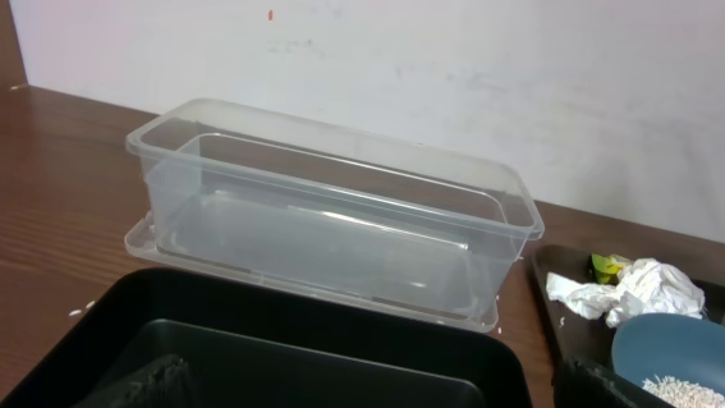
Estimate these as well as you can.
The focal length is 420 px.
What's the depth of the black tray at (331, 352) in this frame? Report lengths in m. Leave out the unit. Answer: 0.298
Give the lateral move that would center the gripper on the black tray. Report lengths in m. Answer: 0.029 to the left
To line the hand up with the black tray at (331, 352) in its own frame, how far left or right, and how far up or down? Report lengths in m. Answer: 0.029 to the left; 0.137 down
